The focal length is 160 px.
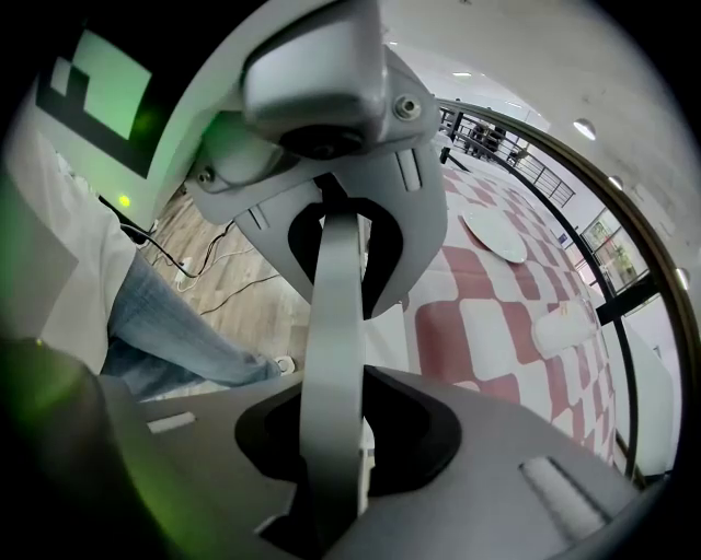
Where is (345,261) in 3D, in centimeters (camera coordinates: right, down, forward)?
(-0.2, -0.9, 7.0)

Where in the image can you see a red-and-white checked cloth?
(483, 328)

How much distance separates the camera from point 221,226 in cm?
122.3

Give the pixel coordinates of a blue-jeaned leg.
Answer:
(163, 328)

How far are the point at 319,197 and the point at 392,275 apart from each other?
6.1 cm

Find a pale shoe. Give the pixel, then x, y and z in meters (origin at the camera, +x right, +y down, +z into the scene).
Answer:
(286,364), at (-0.314, 0.397, 0.732)

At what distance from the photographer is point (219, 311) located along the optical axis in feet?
2.79

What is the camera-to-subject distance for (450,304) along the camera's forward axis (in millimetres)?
164

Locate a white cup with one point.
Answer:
[565,326]

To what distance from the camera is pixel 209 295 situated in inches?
35.16

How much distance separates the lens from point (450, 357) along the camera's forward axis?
0.451 ft

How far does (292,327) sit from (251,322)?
0.25 meters

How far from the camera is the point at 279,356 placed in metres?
0.77

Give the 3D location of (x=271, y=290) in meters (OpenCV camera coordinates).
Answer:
(-0.486, 0.042, 0.952)

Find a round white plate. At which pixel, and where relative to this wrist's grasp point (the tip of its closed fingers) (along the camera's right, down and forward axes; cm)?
(494, 235), offset (26.5, -13.9, 12.9)

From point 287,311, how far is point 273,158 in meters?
0.93

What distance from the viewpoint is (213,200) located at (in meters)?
0.07

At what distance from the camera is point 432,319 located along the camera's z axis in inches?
6.40

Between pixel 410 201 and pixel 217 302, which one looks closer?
pixel 410 201

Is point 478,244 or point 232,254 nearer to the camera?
point 478,244

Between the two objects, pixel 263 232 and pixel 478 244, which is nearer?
pixel 263 232

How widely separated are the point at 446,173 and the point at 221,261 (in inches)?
54.85

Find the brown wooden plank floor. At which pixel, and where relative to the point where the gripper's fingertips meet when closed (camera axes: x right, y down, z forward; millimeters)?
(237, 284), offset (-730, -44, 845)
